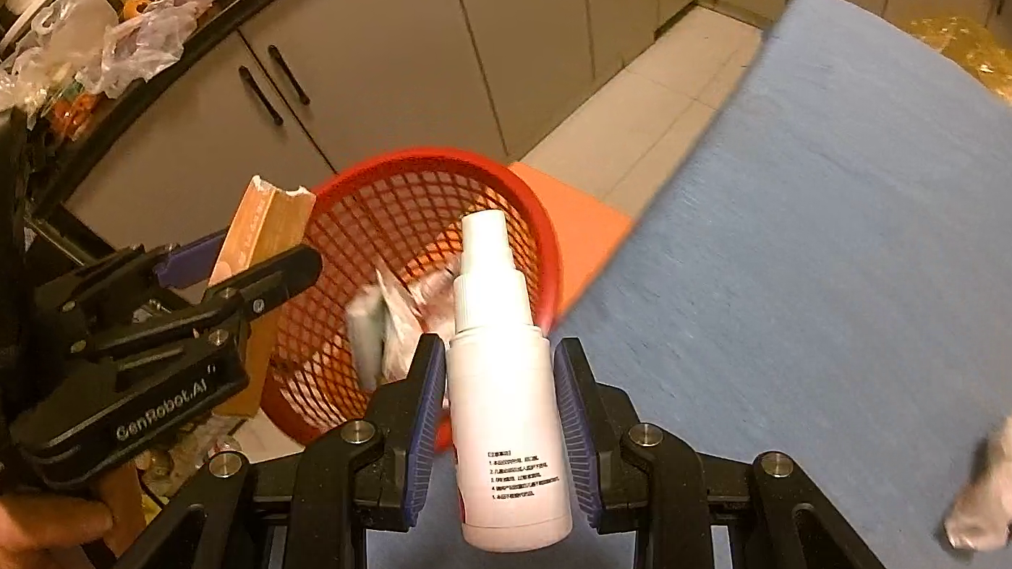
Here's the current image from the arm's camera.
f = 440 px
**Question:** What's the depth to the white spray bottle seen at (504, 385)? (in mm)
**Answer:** 105 millimetres

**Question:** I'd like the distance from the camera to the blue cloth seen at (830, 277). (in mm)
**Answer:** 195 millimetres

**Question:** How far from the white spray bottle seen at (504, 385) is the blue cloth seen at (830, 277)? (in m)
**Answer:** 0.208 metres

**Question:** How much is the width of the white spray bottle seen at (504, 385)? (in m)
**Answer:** 0.028 metres

